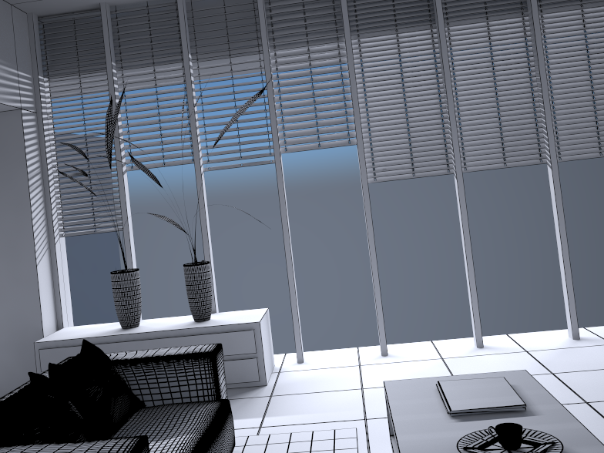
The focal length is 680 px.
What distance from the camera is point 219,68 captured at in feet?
20.3

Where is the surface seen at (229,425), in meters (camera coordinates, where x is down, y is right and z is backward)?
(0.97, -0.35, -3.37)

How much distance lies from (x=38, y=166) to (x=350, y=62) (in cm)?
266

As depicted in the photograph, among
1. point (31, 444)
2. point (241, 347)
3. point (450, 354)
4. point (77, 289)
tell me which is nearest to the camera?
point (31, 444)

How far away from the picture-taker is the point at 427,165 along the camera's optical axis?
540 centimetres

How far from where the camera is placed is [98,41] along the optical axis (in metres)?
5.72

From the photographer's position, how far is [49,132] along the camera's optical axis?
5.68 m

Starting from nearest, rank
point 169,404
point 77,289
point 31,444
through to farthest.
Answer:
1. point 31,444
2. point 169,404
3. point 77,289

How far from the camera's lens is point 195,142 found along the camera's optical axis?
5.38 m

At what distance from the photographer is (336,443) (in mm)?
3621

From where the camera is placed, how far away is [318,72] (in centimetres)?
542

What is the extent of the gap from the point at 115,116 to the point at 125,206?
795 millimetres

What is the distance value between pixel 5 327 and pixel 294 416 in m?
2.57

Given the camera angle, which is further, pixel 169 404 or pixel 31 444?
pixel 169 404

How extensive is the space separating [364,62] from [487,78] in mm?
971

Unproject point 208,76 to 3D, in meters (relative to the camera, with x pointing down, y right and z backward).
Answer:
(-1.46, -0.91, -6.49)

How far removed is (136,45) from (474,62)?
2741 mm

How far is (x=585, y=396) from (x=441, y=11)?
2.94m

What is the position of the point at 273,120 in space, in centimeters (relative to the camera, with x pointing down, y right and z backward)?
(-84, -23, -534)

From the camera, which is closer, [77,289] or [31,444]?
[31,444]

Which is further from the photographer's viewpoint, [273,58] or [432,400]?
[273,58]

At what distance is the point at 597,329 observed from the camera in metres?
5.54

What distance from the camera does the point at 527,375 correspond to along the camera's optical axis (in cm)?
313
